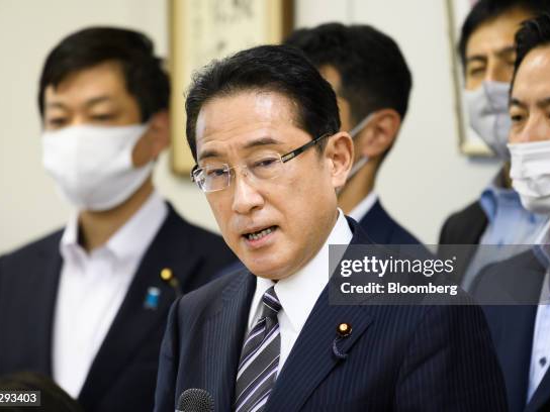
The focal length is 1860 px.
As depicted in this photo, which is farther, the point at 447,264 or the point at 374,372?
the point at 447,264

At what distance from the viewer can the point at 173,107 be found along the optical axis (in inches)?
356

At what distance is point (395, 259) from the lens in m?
3.48

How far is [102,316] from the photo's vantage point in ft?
19.3

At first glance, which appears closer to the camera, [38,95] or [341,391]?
[341,391]

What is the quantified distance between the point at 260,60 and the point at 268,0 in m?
4.55

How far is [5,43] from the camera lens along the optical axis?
32.7 feet

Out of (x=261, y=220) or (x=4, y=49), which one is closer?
(x=261, y=220)

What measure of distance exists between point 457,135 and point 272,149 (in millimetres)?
3395

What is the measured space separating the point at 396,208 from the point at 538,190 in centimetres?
281

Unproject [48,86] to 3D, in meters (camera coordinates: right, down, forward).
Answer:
(-0.74, -0.39, 6.06)

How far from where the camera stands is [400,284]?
131 inches

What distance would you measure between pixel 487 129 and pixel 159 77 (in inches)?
54.1

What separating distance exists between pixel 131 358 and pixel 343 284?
2178 millimetres

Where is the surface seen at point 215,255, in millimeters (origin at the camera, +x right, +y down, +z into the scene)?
(-183, 155, 5742)

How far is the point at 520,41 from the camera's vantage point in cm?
465

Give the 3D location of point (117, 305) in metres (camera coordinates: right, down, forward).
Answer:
(-0.50, 0.32, 5.89)

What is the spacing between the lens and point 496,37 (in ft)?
17.9

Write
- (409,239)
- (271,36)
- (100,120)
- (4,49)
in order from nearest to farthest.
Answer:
(409,239) < (100,120) < (271,36) < (4,49)

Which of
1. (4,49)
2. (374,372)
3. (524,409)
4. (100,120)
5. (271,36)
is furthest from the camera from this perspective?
(4,49)

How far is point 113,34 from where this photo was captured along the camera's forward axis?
627cm

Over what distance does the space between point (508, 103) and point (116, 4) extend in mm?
4751

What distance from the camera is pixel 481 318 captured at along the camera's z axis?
3.23 metres
